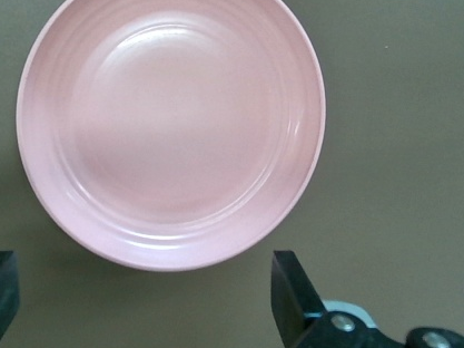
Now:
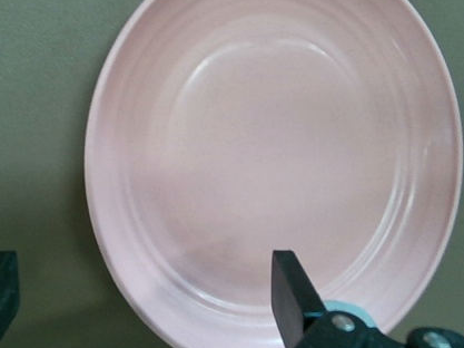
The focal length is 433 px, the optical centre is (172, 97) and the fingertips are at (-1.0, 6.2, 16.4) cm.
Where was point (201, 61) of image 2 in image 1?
[115, 48]
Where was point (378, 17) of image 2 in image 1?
[264, 13]
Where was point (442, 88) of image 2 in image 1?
[312, 71]
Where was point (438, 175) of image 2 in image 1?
[307, 135]
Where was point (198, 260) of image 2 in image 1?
[110, 189]
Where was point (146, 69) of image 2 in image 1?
[69, 55]
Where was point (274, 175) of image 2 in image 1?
[173, 132]
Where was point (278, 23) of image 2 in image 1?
[181, 17]
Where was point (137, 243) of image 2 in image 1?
[64, 180]
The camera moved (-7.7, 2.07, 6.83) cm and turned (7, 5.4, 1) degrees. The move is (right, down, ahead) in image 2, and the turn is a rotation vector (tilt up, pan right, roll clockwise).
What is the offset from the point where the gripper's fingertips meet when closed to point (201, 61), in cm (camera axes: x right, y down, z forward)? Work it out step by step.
Match in image 1: (115, 48)
Lens distortion: small
With the camera's turn undone = (115, 48) rotated by (-7, -5.4, -1) degrees = (73, 102)
Disparity in x = 73 − 201 = -128 px
Pixels from centre = 73 − 172 = -99 px
Depth = (focal length × move right − pixels from centre × move ahead) / disparity = (433 × (-7.7) − (-99) × 6.83) / (-128) = (-3334.1 − (-676.17)) / (-128) = -2657.93 / (-128) = 20.8 cm
Right of the camera = (x − centre x) × depth / focal length = (201 − 172) × 20.8 / 433 = 1.4 cm
Down from the camera = (y − centre y) × depth / focal length = (61 − 97) × 20.8 / 433 = -1.7 cm
Offset = (right, down, depth) − fingertips = (1.4, -1.7, 20.8) − (-1.0, 6.2, 16.4) = (2.4, -7.9, 4.4) cm
Is that point where the fingertips would close? no
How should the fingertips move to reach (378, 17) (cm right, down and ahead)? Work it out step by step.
Match in image 1: (264, 13)
Lens distortion: small
With the camera's turn undone = (264, 13) rotated by (-7, -5.4, -1) degrees = (220, 67)
Disparity in x = 220 − 378 = -158 px
Pixels from centre = 220 − 172 = 48 px
Depth = (focal length × move right − pixels from centre × move ahead) / disparity = (433 × (-7.7) − 48 × 6.83) / (-158) = (-3334.1 − 327.84) / (-158) = -3661.94 / (-158) = 23.2 cm
Right of the camera ≈ 11.2 cm
Down from the camera ≈ -4.3 cm
Offset = (right, down, depth) − fingertips = (11.2, -4.3, 23.2) − (-1.0, 6.2, 16.4) = (12.2, -10.5, 6.8) cm
Is that point where the fingertips would close? no
